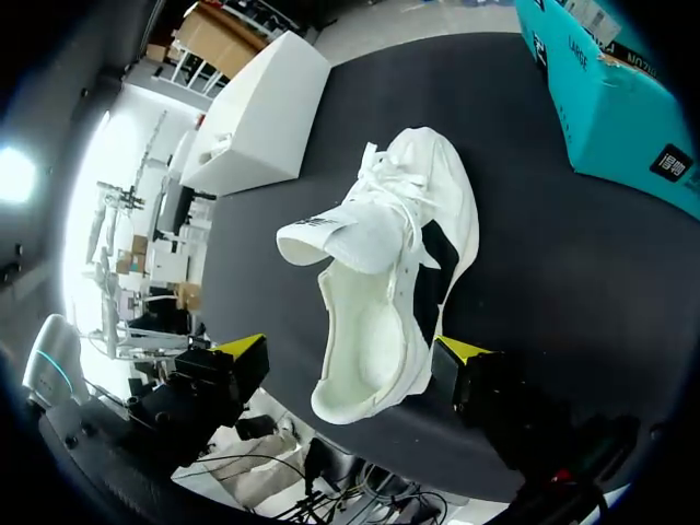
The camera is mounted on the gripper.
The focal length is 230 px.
For the white box near 257,116 and the mat near 525,242, whose distance to the camera is larger?
[1] the white box
[2] the mat
[1] the white box
closest to cam between point 199,96 and point 504,311?
[1] point 504,311
[2] point 199,96
[1] point 504,311
farther from camera: point 167,206 than point 418,155?
[1] Yes
[2] No
[1] Yes
Which sits closer to the camera, point 440,207 or point 294,275, in this frame?
[1] point 440,207
[2] point 294,275
[1] point 440,207
